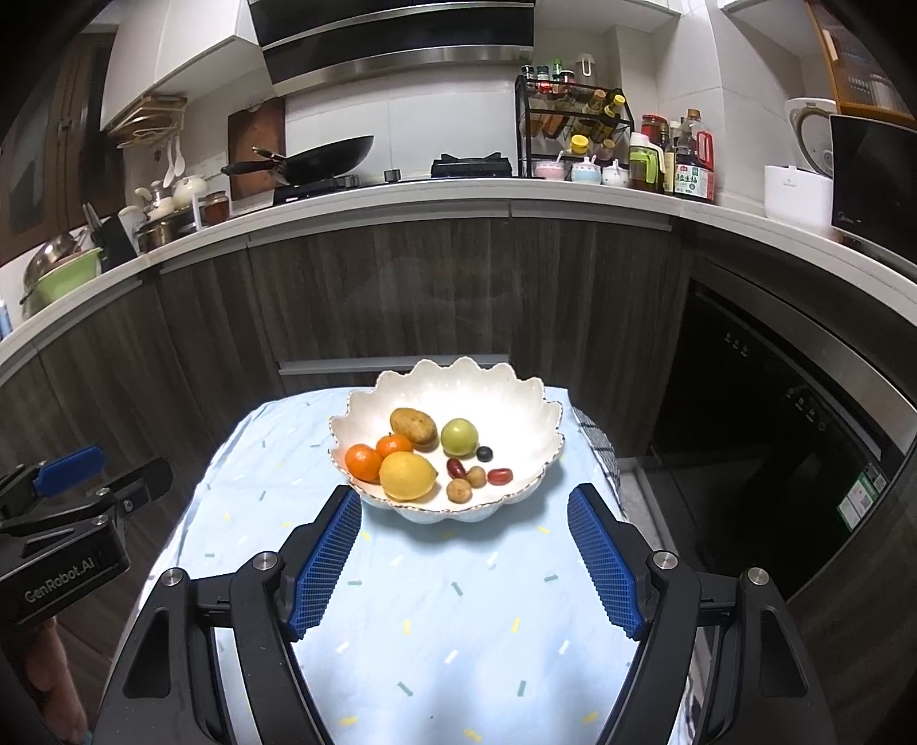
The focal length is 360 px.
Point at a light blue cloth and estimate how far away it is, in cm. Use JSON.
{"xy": [459, 602], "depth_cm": 28.6}
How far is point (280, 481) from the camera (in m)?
0.41
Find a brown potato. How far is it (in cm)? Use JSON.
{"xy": [414, 426], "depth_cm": 45.1}
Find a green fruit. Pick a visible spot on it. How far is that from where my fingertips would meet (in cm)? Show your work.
Where the fingertips would meet: pixel (466, 492), depth ≈ 12.9 cm
Green fruit: pixel (459, 436), depth ≈ 42.9 cm
Forward = object depth - fingertip depth = 42.9 - 12.9 = 30.0 cm
Right of the fingertips ≈ -0.6 cm
Down from the fingertips ≈ 1.4 cm
Total distance = sqrt(forward^2 + right^2 + down^2) = sqrt(30.0^2 + (-0.6)^2 + 1.4^2) = 30.0 cm
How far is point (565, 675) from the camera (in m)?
0.21
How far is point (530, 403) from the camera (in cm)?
46.6
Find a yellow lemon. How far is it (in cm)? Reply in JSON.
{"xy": [407, 474], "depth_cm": 36.4}
